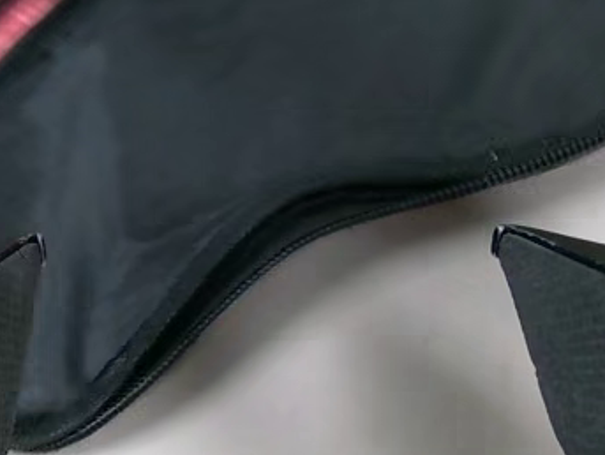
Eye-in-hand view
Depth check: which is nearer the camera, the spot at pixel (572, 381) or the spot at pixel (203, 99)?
spot at pixel (572, 381)
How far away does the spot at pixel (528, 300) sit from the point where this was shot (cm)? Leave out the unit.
10.4
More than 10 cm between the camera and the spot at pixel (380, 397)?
yep
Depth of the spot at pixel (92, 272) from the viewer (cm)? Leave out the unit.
17.1
